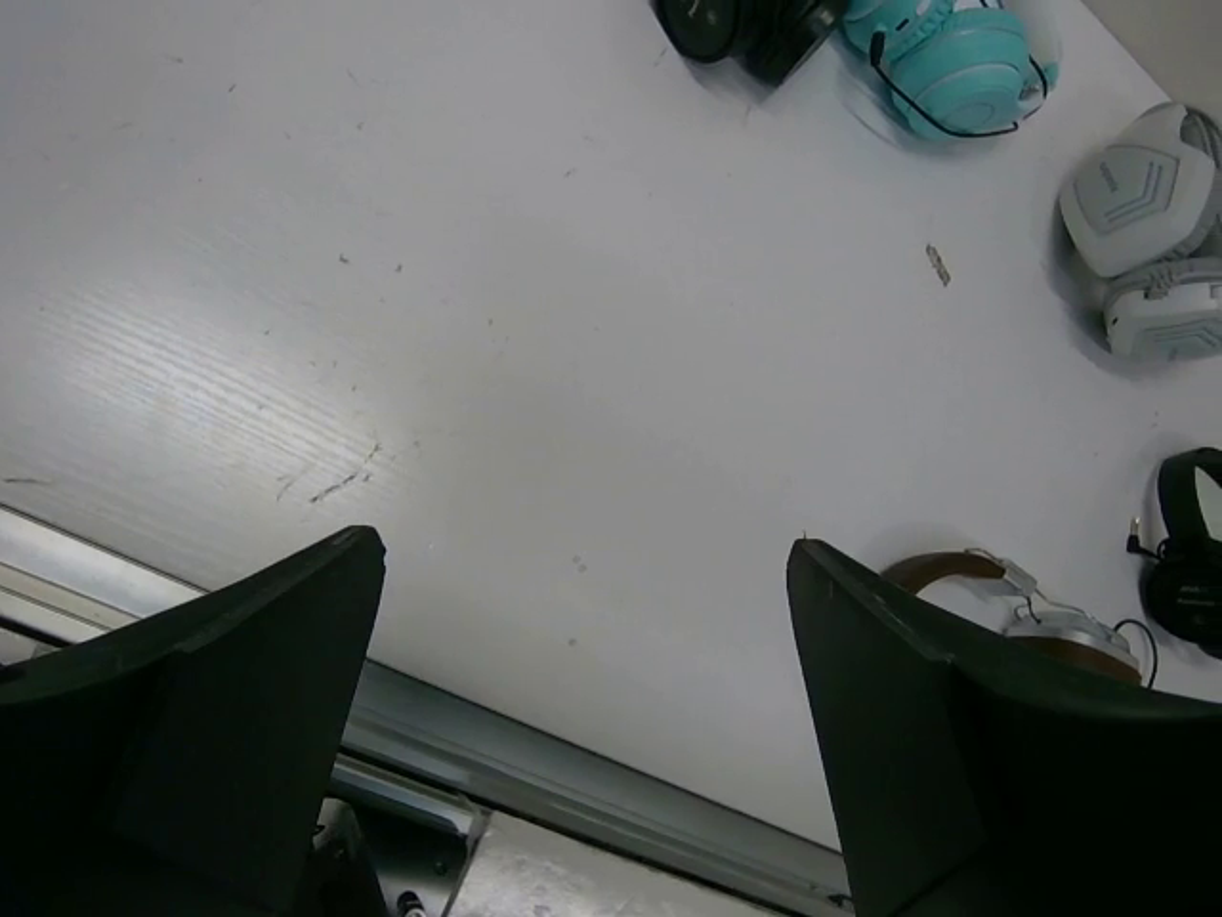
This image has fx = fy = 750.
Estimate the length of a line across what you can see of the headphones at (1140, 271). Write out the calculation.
Physical span ~ 17.9 cm
Edge pixels: (1140, 117), (1140, 356)
Span in the image = 356 - 117 = 239 px
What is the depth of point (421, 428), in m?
0.364
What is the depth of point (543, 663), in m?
0.381
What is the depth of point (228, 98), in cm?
34.0
